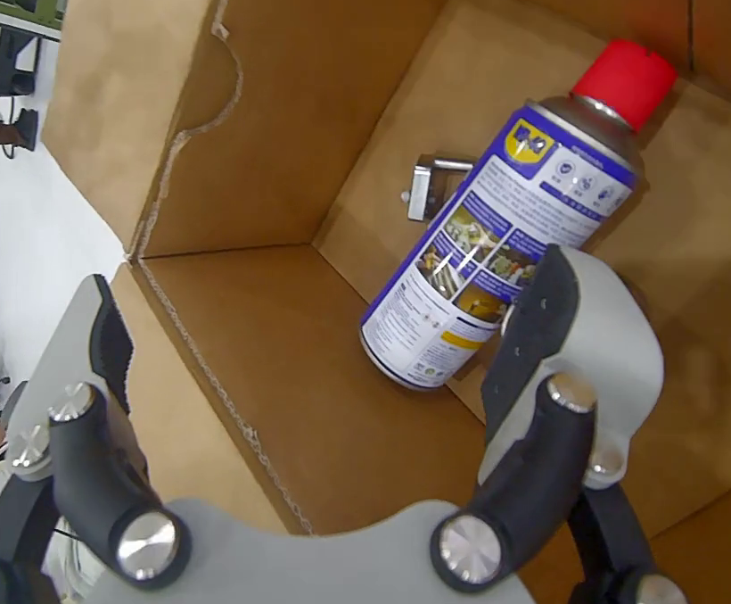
<question>How far is the can at (515, 211) from where the picture was taken? A rough figure will do.</question>
<answer>That's 194 mm.</answer>
<question>What's the 3D distance the box at (308, 65) to pixel (322, 369)? A rough figure will do.</question>
<answer>171 mm</answer>
<question>What is the distance between the camera and the box at (308, 65)? A rough figure will do.</question>
<answer>Roughly 215 mm.</answer>
<question>Could you check which is nearer to the camera, pixel (398, 263) or pixel (317, 67)?</question>
<answer>It looks like pixel (317, 67) is nearer.</answer>
<question>the depth at pixel (322, 369)? A rough figure will do.</question>
<answer>I'd say 253 mm.</answer>
<question>Is pixel (471, 404) nearer than 500 mm to the camera or not?</question>
<answer>Yes.</answer>
